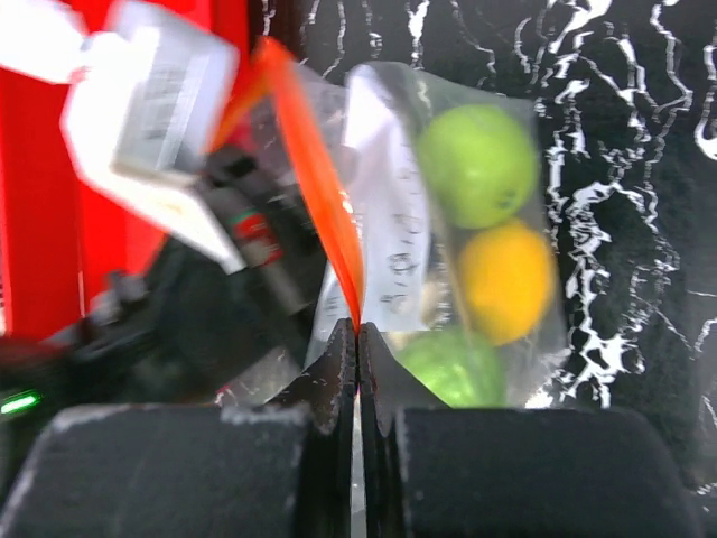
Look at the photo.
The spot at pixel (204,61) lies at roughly 11.4 centimetres from the camera.
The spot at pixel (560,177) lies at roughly 32.2 centimetres from the camera.
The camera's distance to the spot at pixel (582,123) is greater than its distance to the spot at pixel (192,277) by 15.3 centimetres.
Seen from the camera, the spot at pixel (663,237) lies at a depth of 29.9 centimetres.
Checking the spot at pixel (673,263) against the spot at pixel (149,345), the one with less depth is the spot at pixel (149,345).
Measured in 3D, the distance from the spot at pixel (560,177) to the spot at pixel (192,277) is 27.3 centimetres.
